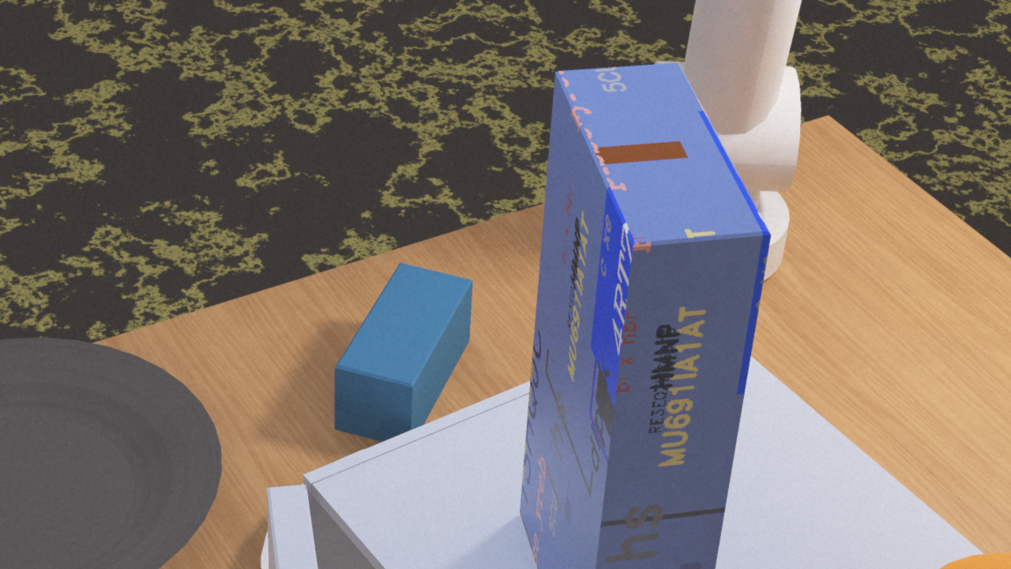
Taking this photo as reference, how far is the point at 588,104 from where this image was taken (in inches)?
22.79

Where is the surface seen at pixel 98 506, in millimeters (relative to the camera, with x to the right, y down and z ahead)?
(-214, 117, 1051)

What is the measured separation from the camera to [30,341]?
3.695ft

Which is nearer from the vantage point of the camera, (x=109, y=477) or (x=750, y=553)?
(x=750, y=553)

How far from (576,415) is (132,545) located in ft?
1.563

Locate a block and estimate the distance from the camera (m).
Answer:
[403,353], 1.096 m

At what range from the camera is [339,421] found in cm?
110.8

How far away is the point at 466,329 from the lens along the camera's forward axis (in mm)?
1166

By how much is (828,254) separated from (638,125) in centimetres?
71.9

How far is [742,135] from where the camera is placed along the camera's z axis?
3.857 ft

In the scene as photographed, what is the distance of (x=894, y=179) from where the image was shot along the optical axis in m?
1.342

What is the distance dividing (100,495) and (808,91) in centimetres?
192.7

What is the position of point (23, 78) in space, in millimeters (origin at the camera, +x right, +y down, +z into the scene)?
(-662, -282, 2749)

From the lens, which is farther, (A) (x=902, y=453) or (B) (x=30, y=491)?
(A) (x=902, y=453)

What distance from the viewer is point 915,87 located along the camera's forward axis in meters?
2.858

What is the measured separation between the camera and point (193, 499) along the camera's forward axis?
1.039m

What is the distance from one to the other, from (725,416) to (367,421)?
54.8cm

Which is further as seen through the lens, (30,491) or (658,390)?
(30,491)
